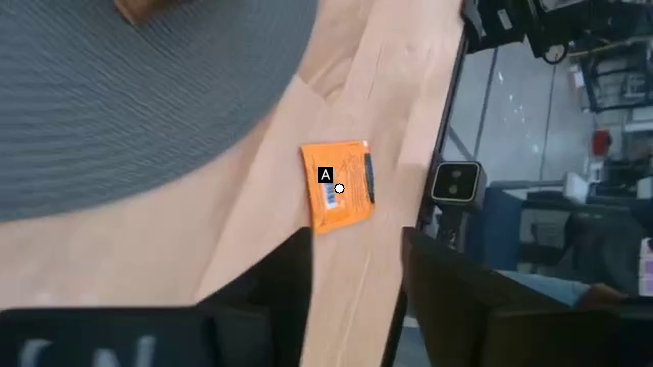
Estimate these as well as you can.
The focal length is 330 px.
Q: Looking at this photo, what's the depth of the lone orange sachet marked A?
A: 10.1 inches
